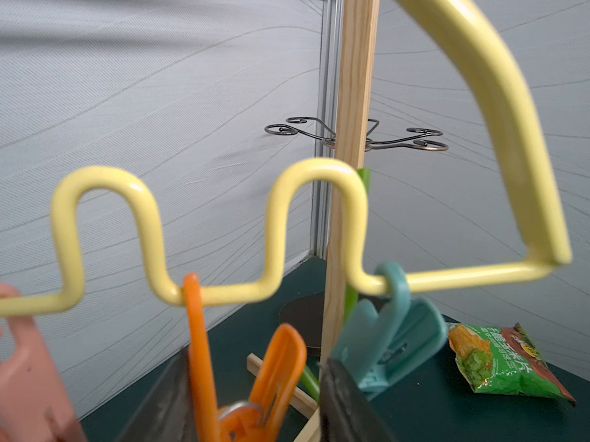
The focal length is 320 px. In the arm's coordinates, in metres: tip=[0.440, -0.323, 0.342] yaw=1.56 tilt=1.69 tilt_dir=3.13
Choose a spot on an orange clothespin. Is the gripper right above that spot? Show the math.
Orange clothespin: at (240, 413)
Where the gripper would land: (259, 407)
Gap right in the picture ≈ -0.006 m
Gap up in the picture ≈ -0.001 m
Picture right, in the arm's axes = (cos(yaw), sin(yaw)) = (cos(1.56), sin(1.56)) = (0.011, 1.000)
Picture up, in the arm's axes = (-sin(yaw), cos(yaw)) = (-1.000, 0.011)
Move = gap right × picture right + gap up × picture up = -0.006 × (0.011, 1.000) + (-0.001) × (-1.000, 0.011) = (0.001, -0.006) m
New position = tip + move = (0.440, -0.323) + (0.001, -0.006) = (0.441, -0.329) m
Distance to move = √(0.001² + (-0.006)²) = 0.006 m
Lined up (within 0.02 m)? 0.006 < 0.02, so yes
